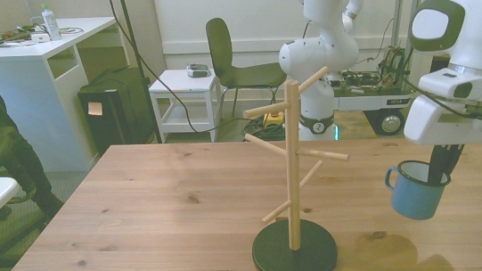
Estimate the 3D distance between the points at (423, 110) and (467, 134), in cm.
11.0
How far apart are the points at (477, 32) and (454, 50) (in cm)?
4.3
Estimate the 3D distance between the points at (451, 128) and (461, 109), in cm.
3.4
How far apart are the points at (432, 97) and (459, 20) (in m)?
0.12
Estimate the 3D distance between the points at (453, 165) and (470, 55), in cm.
19.1
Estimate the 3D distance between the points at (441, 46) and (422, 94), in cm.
8.3
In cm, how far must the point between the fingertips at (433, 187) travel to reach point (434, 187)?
1.3
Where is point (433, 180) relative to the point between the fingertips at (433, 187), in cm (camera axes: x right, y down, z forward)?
-0.7, -1.4, -1.4
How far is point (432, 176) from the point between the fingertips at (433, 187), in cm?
2.6
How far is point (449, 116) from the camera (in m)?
0.55
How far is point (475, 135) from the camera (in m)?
0.59
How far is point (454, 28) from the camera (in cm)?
52.8
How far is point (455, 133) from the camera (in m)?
0.57
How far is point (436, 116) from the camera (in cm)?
53.3
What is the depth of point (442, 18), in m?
0.54
